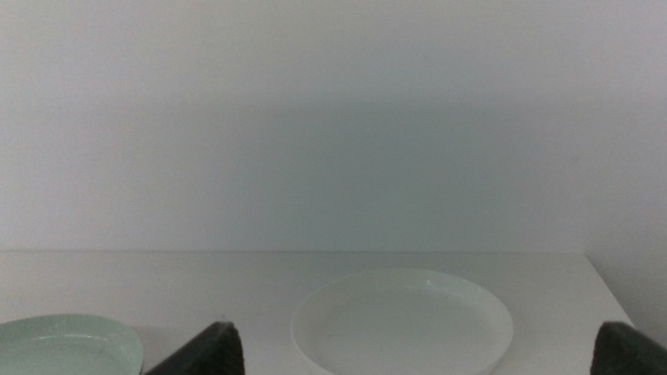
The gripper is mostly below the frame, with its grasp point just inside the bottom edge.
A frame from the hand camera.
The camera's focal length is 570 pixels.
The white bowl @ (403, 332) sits 15.2 inches from the gripper's fingertips.
